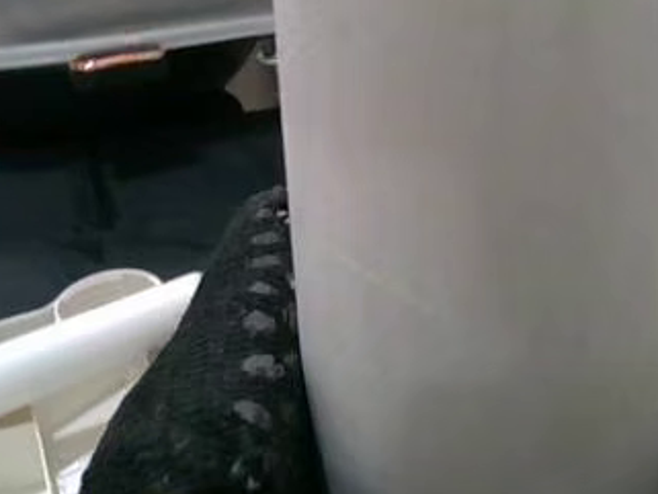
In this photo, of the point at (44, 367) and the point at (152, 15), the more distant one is the point at (152, 15).
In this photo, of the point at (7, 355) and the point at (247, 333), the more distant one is the point at (7, 355).
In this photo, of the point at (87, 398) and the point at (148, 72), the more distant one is the point at (148, 72).
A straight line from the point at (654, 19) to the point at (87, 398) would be 360 mm long.
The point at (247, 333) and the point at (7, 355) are 331 mm apart.
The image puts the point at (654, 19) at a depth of 51 mm.
